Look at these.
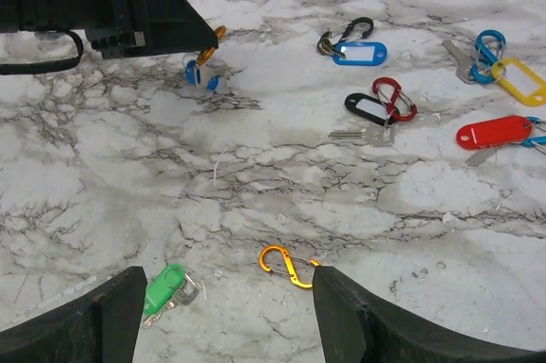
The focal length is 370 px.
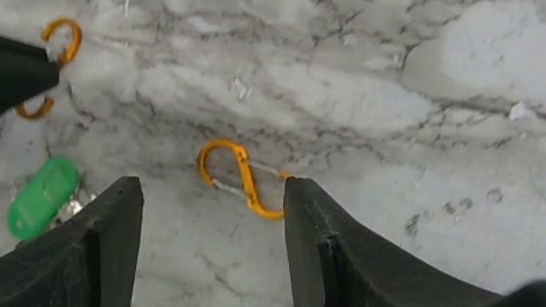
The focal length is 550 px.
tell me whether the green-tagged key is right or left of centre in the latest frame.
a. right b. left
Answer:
b
